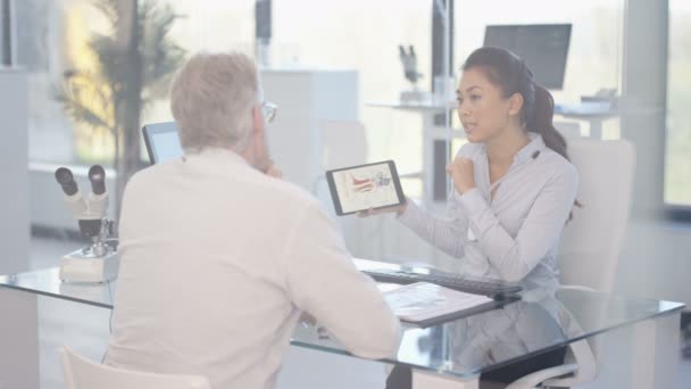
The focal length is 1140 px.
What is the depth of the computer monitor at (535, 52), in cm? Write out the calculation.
Opposite edges: (483, 45), (569, 45)
Real span ≈ 39.1 cm
Apparent span = 569 − 483 = 86 px
Distance from the camera = focal length × real span ÷ apparent span = 1140 × 39.1 ÷ 86 = 518.3 cm
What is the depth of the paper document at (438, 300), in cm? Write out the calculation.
Opposite edges: (383, 292), (493, 300)
Real span ≈ 25.8 cm
Apparent span = √((493 − 383)² + (300 − 292)²) = 110 px
Distance from the camera = focal length × real span ÷ apparent span = 1140 × 25.8 ÷ 110 = 267.4 cm
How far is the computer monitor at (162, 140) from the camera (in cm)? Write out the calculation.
Opposite edges: (155, 122), (164, 161)
Real span ≈ 11.4 cm
Apparent span = √((164 − 155)² + (161 − 122)²) = 40 px
Distance from the camera = focal length × real span ÷ apparent span = 1140 × 11.4 ÷ 40 = 324.9 cm
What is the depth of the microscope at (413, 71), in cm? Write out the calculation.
Opposite edges: (411, 45), (414, 103)
Real span ≈ 28.7 cm
Apparent span = √((414 − 411)² + (103 − 45)²) = 58 px
Distance from the camera = focal length × real span ÷ apparent span = 1140 × 28.7 ÷ 58 = 564.1 cm
